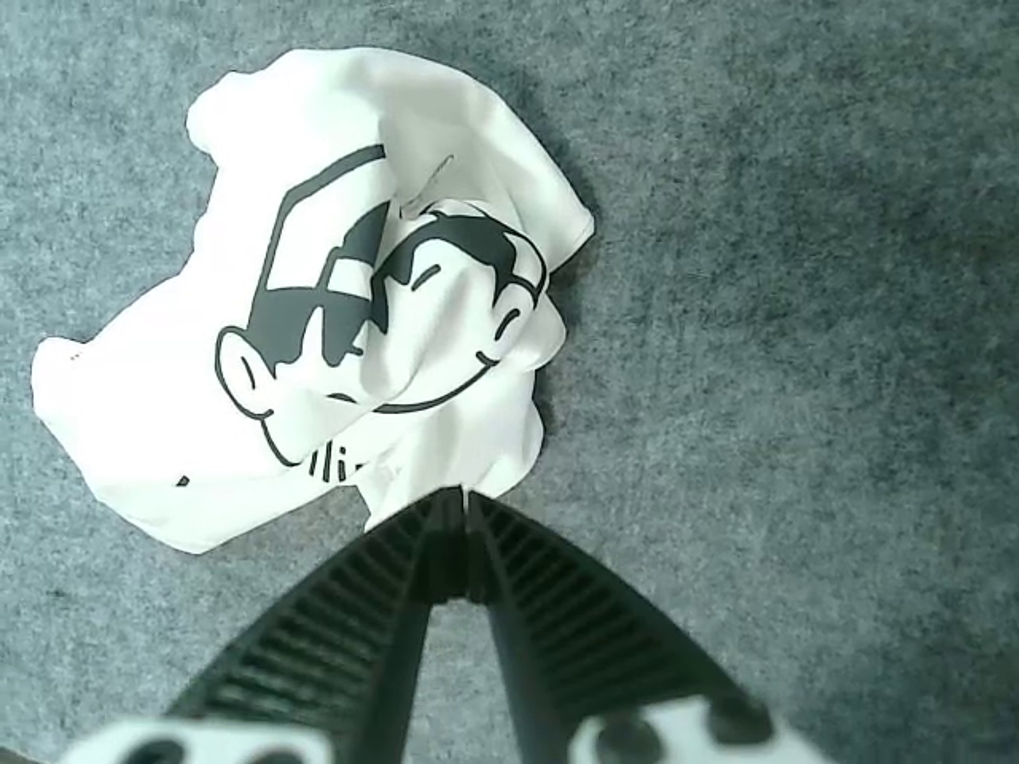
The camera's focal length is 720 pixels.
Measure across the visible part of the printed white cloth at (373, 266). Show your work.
Real size: about 20.2 cm
Opposite edges: (192, 552), (487, 89)
Size in the image = sqrt((487 - 192)^2 + (552 - 89)^2) = 549 px
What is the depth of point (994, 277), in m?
0.231
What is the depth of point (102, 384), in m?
0.243
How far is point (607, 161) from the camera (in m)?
0.247
